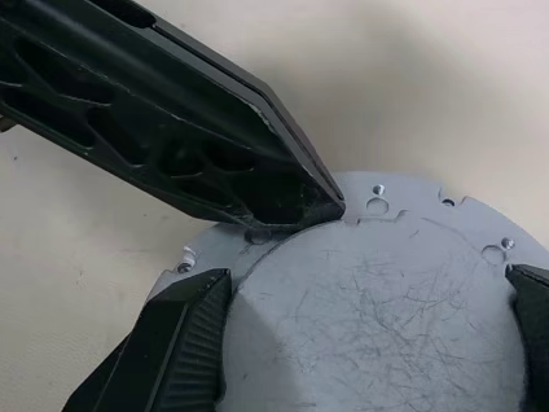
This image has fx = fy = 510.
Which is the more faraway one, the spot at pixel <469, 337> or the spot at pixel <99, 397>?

the spot at pixel <469, 337>

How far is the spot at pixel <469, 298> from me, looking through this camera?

roughly 93 millimetres

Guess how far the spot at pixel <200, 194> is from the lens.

roughly 105 millimetres

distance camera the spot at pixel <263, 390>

roughly 86 millimetres

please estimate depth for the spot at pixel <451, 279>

roughly 95 millimetres

